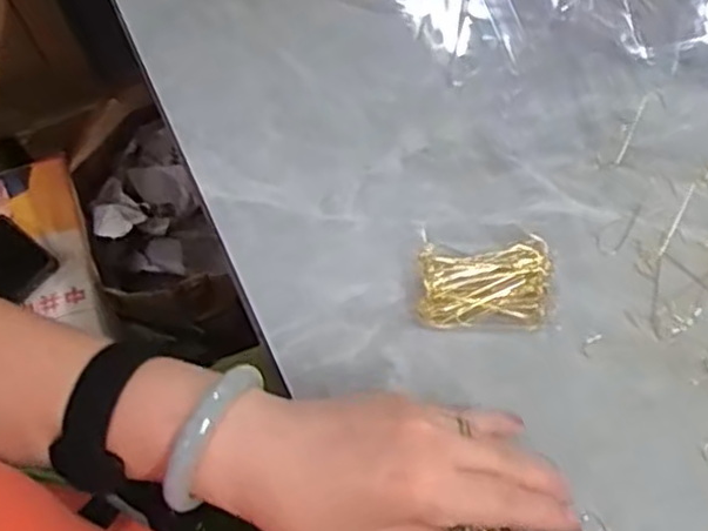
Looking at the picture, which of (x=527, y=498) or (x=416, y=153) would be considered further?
(x=416, y=153)

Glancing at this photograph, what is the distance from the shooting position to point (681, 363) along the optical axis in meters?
0.405

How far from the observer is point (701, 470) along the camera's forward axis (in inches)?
15.15

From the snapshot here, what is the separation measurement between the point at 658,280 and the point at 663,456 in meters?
0.095

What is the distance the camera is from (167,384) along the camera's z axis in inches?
13.75

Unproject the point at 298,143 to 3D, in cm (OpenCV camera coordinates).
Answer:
(-3.2, -7.1, 46.4)

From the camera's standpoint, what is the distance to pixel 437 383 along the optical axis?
40.4 centimetres

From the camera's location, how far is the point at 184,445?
12.93 inches

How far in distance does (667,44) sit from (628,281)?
0.509 feet

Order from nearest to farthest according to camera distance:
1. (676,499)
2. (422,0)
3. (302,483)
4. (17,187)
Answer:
(302,483) < (676,499) < (422,0) < (17,187)

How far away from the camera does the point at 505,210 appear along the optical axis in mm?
442

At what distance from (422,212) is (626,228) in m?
0.114

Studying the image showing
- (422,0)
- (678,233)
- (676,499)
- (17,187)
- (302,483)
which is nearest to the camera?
(302,483)

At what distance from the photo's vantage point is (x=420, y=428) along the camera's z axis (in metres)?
0.322

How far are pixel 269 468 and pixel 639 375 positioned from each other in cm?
20.1

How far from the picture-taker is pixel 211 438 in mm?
327

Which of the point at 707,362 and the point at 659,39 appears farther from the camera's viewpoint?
the point at 659,39

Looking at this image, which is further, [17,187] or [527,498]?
[17,187]

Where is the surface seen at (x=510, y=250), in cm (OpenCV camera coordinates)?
(8.4, -0.8, 42.2)

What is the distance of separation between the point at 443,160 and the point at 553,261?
88 millimetres

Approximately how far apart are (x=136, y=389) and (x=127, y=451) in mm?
27

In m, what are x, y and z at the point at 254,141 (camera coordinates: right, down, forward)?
(-0.059, -0.073, 0.463)

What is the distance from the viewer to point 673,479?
384mm
